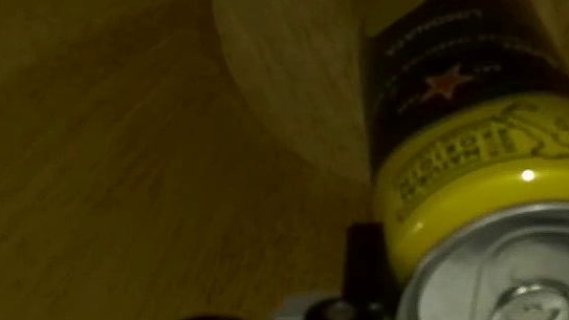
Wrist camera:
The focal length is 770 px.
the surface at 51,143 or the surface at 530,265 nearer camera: the surface at 530,265
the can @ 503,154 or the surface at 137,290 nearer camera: the can @ 503,154
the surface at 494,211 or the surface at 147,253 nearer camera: the surface at 494,211
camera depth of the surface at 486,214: 13.6 cm
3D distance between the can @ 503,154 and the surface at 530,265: 2.2 cm
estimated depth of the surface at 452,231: 13.8 cm
